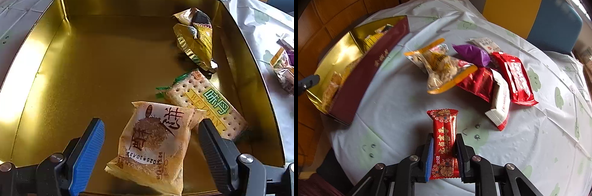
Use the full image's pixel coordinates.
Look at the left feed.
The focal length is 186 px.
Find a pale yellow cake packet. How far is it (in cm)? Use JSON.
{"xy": [155, 141], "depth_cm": 15.2}
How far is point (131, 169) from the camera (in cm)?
14.1
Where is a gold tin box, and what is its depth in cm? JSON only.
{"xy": [82, 54], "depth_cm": 24.7}
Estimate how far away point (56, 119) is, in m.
0.185
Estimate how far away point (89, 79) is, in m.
0.222
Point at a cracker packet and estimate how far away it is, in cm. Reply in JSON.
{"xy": [206, 102], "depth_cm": 18.6}
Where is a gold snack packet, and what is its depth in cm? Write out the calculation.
Position in the image: (196, 39)
Endpoints: (177, 43), (212, 39)
Size in the image = √((212 - 177)² + (43 - 39)²) = 35 px
True size ≈ 4.5 cm
Depth = focal length · true size / size in the image = 186 · 4.5 / 35 = 23.9 cm
